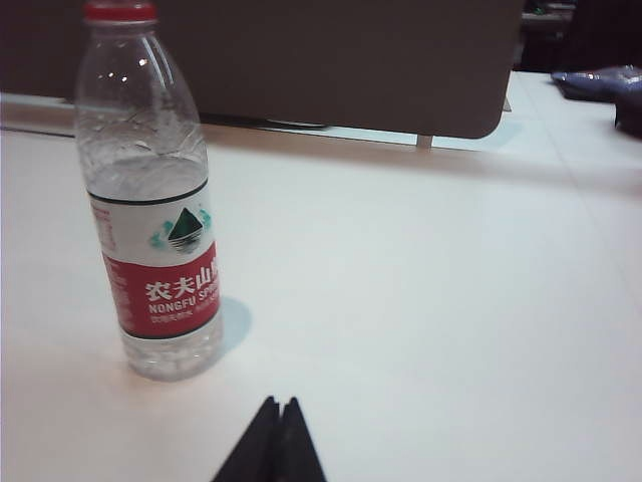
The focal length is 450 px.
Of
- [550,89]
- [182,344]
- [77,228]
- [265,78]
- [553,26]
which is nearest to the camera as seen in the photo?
[182,344]

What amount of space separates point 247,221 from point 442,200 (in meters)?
0.23

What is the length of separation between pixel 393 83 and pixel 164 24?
361mm

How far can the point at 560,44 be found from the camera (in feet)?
8.86

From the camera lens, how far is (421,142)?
706 millimetres

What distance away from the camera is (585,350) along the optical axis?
1.086 ft

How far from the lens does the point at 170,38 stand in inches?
27.87

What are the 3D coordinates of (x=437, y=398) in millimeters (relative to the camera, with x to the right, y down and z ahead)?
(70, 100, 290)

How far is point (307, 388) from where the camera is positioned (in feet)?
0.96

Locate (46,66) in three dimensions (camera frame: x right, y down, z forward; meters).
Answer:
(-0.486, -0.299, 0.793)

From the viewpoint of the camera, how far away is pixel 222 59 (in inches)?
27.73

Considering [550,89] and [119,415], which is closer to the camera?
[119,415]

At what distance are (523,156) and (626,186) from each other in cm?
14.2

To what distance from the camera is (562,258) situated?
43.8cm

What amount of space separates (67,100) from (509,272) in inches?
33.87

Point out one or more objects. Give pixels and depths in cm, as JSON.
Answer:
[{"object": "bottle", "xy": [153, 201], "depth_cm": 23.3}]

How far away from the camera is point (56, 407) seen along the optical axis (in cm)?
27.3

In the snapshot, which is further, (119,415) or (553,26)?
(553,26)
